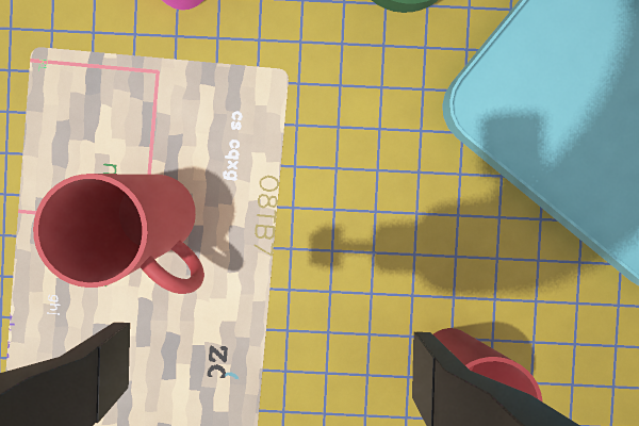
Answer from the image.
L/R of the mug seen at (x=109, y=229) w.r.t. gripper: left
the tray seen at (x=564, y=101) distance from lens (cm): 33.4
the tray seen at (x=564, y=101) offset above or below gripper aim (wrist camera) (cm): up 13.2
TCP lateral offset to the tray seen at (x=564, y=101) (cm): right 23.5
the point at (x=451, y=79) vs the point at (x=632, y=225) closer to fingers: point at (x=451, y=79)
